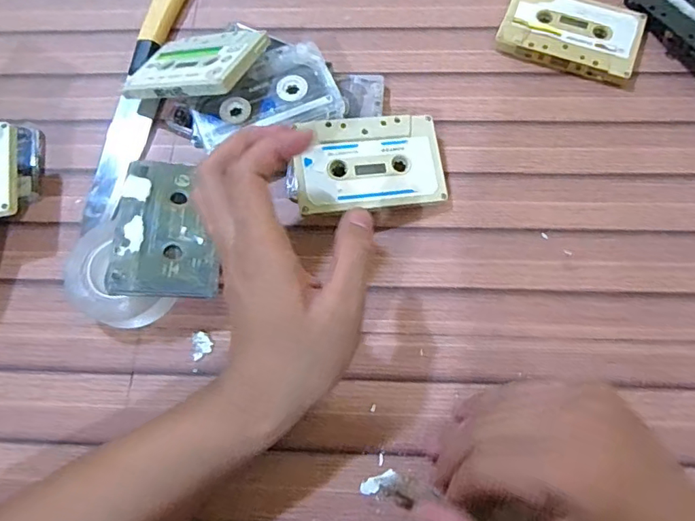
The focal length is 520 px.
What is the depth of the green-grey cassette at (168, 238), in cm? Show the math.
Endpoints: (160, 161), (160, 298)
True size ≈ 8.8 cm
Size in the image = 298 - 161 = 137 px
Depth = focal length * true size / size in the image = 520 * 8.8 / 137 = 33.4 cm
